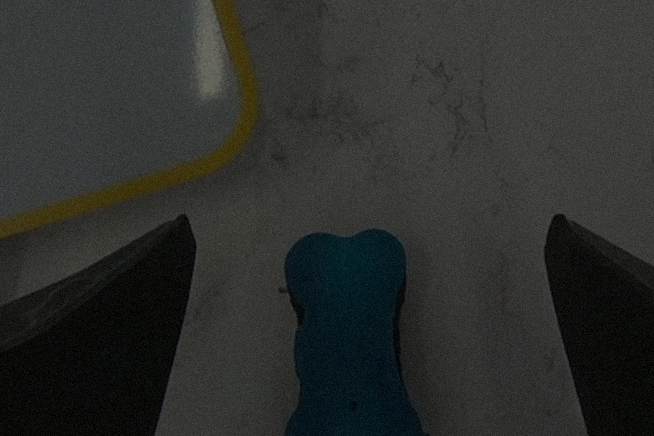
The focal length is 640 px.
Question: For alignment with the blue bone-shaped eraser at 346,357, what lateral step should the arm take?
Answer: left: 6 millimeters

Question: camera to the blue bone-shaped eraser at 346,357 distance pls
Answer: 181 millimeters

